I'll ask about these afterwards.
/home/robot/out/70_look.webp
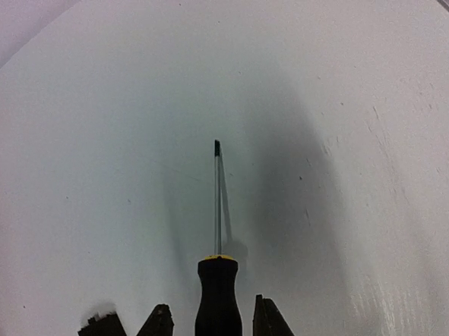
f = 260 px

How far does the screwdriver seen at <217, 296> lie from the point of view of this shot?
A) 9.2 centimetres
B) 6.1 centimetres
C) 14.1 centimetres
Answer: A
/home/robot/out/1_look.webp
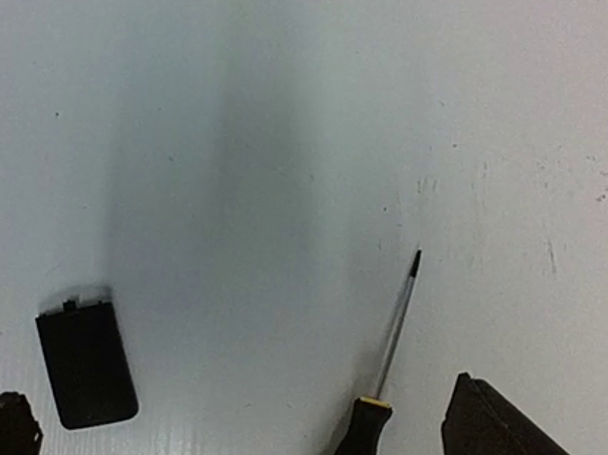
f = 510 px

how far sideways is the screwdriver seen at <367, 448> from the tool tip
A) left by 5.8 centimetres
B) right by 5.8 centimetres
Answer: B
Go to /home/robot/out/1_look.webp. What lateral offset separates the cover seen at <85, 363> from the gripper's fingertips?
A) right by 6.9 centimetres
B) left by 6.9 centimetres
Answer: B
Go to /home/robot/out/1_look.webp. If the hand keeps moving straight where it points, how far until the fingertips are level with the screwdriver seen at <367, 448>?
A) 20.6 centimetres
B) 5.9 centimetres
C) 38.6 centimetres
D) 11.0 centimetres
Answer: B
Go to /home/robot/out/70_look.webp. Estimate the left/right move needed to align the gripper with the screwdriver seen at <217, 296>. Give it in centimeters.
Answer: right by 0.3 centimetres
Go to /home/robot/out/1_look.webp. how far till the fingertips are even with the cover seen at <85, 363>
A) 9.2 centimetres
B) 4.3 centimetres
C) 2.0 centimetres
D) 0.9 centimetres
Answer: A
